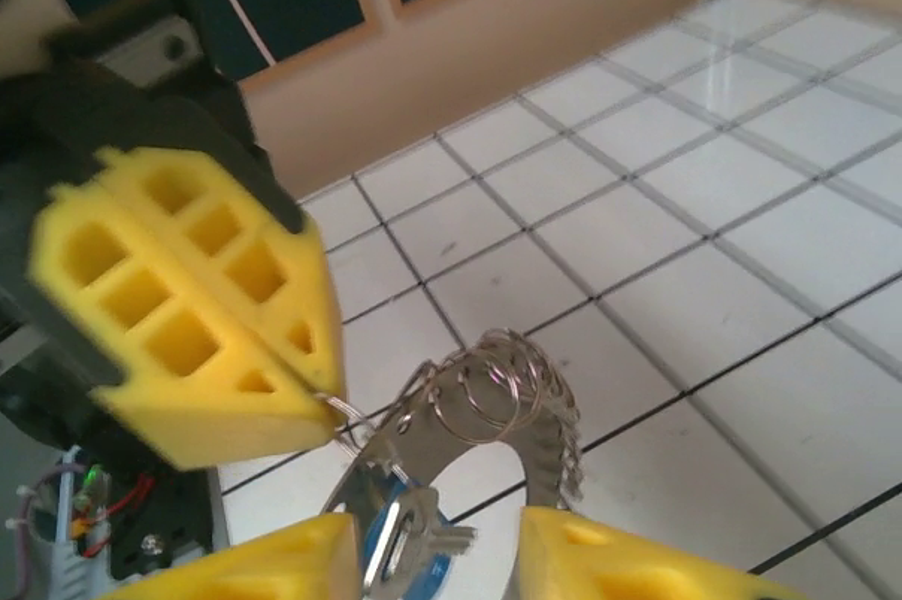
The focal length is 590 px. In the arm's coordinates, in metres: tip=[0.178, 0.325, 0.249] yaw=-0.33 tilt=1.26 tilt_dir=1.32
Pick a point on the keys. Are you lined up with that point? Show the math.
Keys: at (414, 539)
Where the gripper would land if it went straight down: below the picture
Error right in the picture ~ -0.011 m
Error up in the picture ~ 0.012 m
Picture right, in the arm's axes = (cos(yaw), sin(yaw)) = (cos(-0.33), sin(-0.33)) = (0.946, -0.324)
Picture up, in the arm's axes = (-sin(yaw), cos(yaw)) = (0.324, 0.946)
Move = error right * picture right + error up * picture up = -0.011 * (0.946, -0.324) + 0.012 * (0.324, 0.946) = (-0.007, 0.015) m
Target = tip + move = (0.178, 0.325) + (-0.007, 0.015) = (0.171, 0.340) m
Length of the move = sqrt((-0.007)**2 + 0.015**2) = 0.017 m
Lined up (within 0.02 m)? 0.017 < 0.02, so yes
